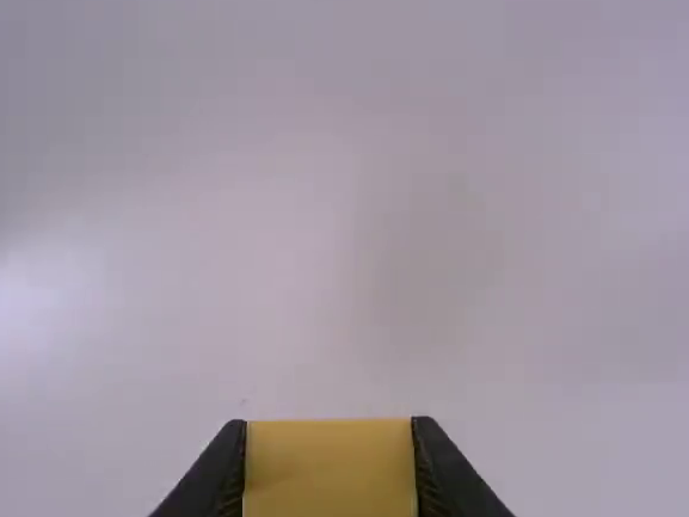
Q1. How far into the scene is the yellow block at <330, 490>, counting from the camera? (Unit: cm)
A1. roughly 7.9 cm

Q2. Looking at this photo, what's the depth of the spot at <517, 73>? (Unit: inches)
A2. roughly 6.9 in

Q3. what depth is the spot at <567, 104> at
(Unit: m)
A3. roughly 0.175 m

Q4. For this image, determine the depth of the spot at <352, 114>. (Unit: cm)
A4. roughly 18.3 cm

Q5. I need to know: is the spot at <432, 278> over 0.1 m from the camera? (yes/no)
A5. yes

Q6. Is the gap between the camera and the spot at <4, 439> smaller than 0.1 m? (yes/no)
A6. no

